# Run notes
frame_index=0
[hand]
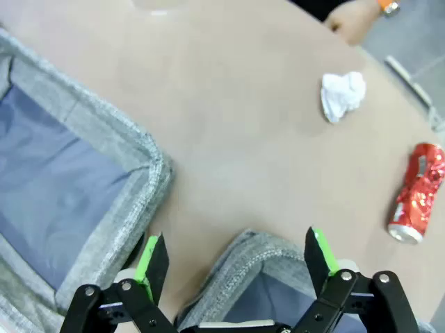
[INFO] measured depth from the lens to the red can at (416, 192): 243 mm
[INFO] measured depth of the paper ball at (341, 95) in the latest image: 263 mm
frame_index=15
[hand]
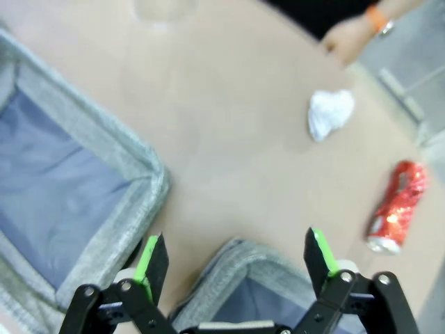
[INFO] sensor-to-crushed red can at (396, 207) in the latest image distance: 276 mm
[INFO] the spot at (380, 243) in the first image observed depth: 267 mm
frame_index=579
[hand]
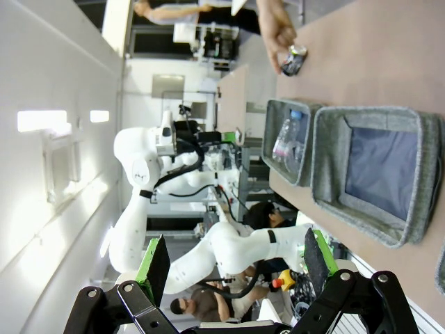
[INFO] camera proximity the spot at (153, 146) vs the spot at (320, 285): the spot at (320, 285)
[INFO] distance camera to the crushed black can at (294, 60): 741 mm
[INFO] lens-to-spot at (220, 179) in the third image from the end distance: 254 mm
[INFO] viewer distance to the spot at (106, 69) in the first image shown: 254 mm
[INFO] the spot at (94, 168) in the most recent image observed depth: 3713 mm
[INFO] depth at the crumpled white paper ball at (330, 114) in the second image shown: 291 mm
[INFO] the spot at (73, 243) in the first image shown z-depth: 221 mm
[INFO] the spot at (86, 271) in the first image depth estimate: 215 mm
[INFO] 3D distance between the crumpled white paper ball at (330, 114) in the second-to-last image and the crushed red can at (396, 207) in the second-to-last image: 152 mm
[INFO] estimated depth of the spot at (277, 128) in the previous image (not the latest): 301 mm
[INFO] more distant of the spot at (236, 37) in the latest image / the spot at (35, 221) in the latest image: the spot at (236, 37) in the latest image
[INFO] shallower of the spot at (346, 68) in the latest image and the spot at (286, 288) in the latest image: the spot at (346, 68) in the latest image
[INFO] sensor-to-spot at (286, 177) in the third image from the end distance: 263 mm
